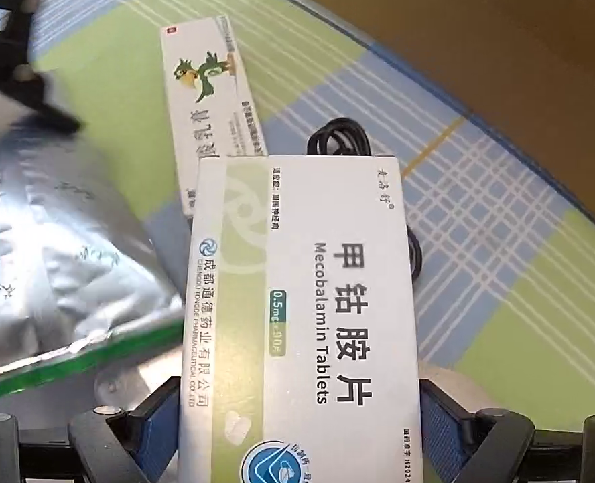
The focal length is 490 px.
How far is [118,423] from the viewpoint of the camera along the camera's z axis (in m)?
0.095

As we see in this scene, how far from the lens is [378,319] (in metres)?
0.133

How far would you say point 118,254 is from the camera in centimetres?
16.3

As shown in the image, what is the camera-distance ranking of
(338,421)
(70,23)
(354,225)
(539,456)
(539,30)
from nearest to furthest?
(539,456) < (338,421) < (354,225) < (539,30) < (70,23)

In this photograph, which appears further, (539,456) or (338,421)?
(338,421)

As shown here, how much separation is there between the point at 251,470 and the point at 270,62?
0.220 meters

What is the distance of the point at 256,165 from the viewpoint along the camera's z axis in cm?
17.0

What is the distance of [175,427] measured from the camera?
11.9cm

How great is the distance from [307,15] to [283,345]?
22.9 cm

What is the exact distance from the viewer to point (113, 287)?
15.8 centimetres

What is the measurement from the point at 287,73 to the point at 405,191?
0.094 meters

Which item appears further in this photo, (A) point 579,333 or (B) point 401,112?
(B) point 401,112

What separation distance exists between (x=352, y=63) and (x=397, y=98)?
0.034 metres

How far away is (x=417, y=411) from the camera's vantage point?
122 mm

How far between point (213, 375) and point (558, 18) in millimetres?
185

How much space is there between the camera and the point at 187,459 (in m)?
0.116

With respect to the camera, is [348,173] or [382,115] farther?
[382,115]

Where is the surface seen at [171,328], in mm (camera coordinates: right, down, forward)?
(-42, 29, 162)

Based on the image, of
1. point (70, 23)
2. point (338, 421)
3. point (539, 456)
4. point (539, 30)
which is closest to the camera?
point (539, 456)

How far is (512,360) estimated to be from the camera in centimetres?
20.1

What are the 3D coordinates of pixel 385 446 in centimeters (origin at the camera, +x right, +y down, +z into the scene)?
(2.2, 5.2, 11.8)

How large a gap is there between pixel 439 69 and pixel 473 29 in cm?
4.1

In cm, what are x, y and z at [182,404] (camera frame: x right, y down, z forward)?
(-3.0, 4.2, 12.2)
